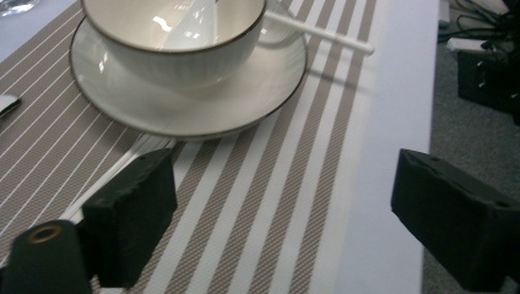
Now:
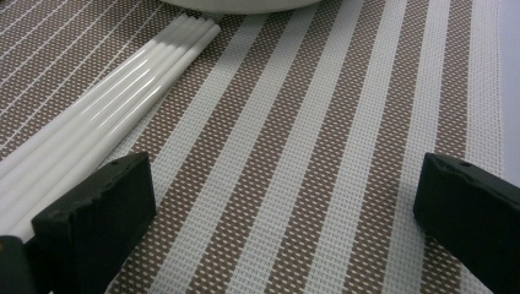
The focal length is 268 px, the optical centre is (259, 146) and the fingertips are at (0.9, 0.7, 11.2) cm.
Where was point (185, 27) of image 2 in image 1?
[150, 143]
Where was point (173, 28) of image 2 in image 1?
[141, 143]
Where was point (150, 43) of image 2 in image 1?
[128, 152]
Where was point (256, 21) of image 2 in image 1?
[196, 144]
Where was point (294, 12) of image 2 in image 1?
[221, 141]
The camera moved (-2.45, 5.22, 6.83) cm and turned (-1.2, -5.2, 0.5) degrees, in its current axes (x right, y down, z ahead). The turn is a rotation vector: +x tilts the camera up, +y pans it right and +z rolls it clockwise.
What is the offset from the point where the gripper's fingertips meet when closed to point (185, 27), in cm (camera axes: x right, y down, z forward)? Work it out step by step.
Same point in image 1: (150, 143)
Lens distortion: small
Corrected for the turn = (150, 143) rotated by (1.2, 5.2, -0.5) degrees = (177, 138)
Disparity in y = 138 - 27 = 111 px
Pixels from centre = 138 - 146 = -8 px
Depth = (focal length * move down - pixels from centre * move ahead) / disparity = (268 * 5.22 - (-8) * 6.83) / 111 = (1398.96 - (-54.64)) / 111 = 1453.6 / 111 = 13.1 cm
Right of the camera = (x - centre x) * depth / focal length = (185 - 259) * 13.1 / 268 = -3.6 cm
Down from the camera = (y - centre y) * depth / focal length = (27 - 146) * 13.1 / 268 = -5.8 cm
Offset = (right, down, depth) - fingertips = (-3.6, -5.8, 13.1) - (0.9, 0.7, 11.2) = (-4.5, -6.5, 1.9) cm
Is that point where the fingertips would close? no
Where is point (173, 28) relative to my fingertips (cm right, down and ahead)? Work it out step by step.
Same point in image 1: (141, 143)
Lens distortion: small
Corrected for the turn = (141, 143) rotated by (1.2, 5.2, -0.5) degrees = (169, 138)
Disparity in y = 138 - 28 = 110 px
Pixels from centre = 138 - 146 = -8 px
Depth = (focal length * move down - pixels from centre * move ahead) / disparity = (268 * 5.22 - (-8) * 6.83) / 110 = (1398.96 - (-54.64)) / 110 = 1453.6 / 110 = 13.2 cm
Right of the camera = (x - centre x) * depth / focal length = (173 - 259) * 13.2 / 268 = -4.2 cm
Down from the camera = (y - centre y) * depth / focal length = (28 - 146) * 13.2 / 268 = -5.8 cm
Offset = (right, down, depth) - fingertips = (-4.2, -5.8, 13.2) - (0.9, 0.7, 11.2) = (-5.1, -6.5, 2.0) cm
Is that point where the fingertips would close? no
